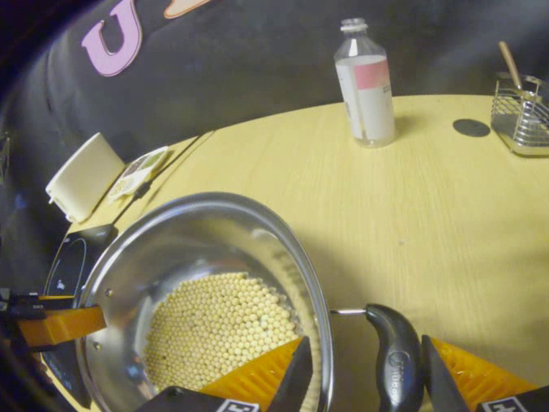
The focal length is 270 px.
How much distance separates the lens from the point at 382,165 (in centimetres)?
28.5

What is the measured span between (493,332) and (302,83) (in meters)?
0.507

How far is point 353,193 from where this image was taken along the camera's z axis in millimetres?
270

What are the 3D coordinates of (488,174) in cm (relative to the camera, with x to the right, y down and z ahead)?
(22.6, -4.8, 21.1)

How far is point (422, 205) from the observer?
221 mm

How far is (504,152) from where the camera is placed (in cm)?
22.2

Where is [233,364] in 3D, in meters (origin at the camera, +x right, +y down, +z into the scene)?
(-0.048, 0.144, 0.181)

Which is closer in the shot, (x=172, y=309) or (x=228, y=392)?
(x=228, y=392)

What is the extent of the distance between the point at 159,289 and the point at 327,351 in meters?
0.229

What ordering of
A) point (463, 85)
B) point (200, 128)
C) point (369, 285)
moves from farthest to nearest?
point (200, 128), point (463, 85), point (369, 285)

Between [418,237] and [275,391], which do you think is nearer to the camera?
[275,391]

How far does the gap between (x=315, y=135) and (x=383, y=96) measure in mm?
143

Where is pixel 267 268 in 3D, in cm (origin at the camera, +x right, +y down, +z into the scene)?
(-0.8, 5.6, 20.7)

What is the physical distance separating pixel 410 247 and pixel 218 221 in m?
0.167

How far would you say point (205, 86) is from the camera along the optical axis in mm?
491

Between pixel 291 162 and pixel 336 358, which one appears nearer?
pixel 336 358

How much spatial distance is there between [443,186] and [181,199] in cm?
26.0

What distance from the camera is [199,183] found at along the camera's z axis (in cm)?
42.6

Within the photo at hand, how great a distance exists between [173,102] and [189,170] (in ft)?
0.725

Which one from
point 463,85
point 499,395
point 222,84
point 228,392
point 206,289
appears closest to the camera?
point 499,395

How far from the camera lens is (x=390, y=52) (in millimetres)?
339

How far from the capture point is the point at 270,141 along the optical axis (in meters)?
0.431

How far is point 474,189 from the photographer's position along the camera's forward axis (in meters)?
0.207
